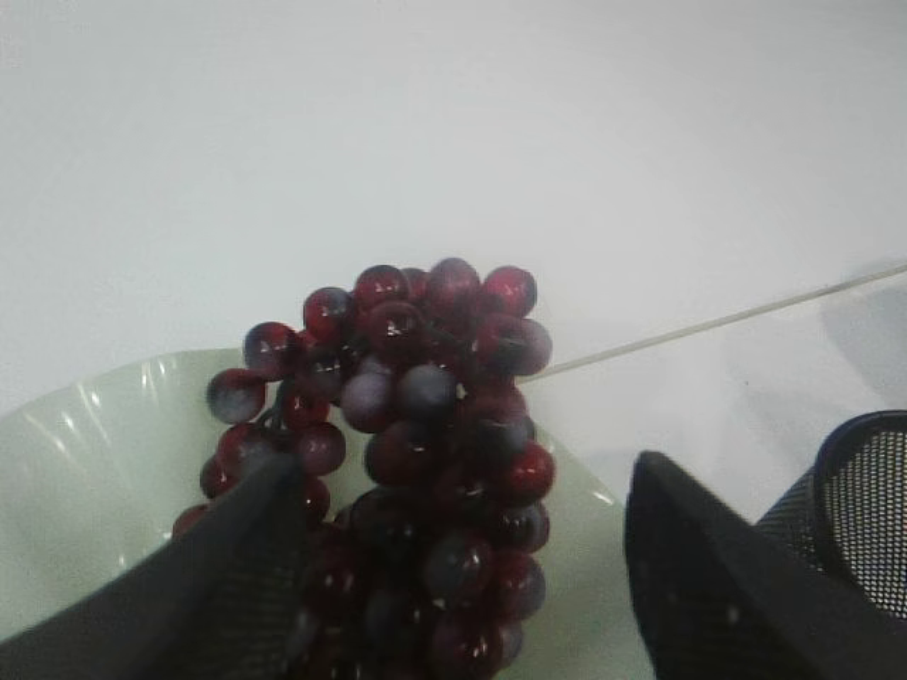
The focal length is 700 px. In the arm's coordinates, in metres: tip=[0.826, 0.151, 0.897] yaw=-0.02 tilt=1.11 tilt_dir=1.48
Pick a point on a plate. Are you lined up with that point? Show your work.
Plate: at (85, 469)
Where the gripper would land, going straight down: (419, 637)
Gap right in the image ≈ -0.102 m
Gap up in the image ≈ 0.052 m
Image right, in the arm's axes = (cos(yaw), sin(yaw)) = (cos(-0.02), sin(-0.02)) = (1.000, -0.020)
Image up, in the arm's axes = (-sin(yaw), cos(yaw)) = (0.020, 1.000)
Move = gap right · image right + gap up · image up = -0.102 · (1.000, -0.020) + 0.052 · (0.020, 1.000) = (-0.101, 0.054) m
Target = tip + move = (0.826, 0.151) + (-0.101, 0.054) = (0.725, 0.205) m
Length of the move = √((-0.101)² + 0.054²) = 0.115 m
Lined up (within 0.02 m)? 0.115 ≥ 0.02, so no
